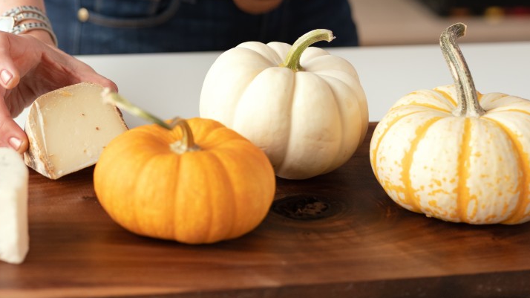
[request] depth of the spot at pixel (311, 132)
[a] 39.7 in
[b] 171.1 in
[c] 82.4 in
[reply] [a]
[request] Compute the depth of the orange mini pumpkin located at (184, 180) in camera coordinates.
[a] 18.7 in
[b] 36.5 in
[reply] [b]
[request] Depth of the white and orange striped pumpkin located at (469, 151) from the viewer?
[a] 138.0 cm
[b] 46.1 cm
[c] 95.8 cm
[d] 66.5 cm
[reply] [c]
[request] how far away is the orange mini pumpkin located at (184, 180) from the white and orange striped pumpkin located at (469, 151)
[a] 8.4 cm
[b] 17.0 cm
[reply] [b]
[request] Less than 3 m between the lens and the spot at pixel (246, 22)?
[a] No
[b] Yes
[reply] [b]
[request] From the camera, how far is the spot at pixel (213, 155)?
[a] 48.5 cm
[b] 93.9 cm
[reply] [b]
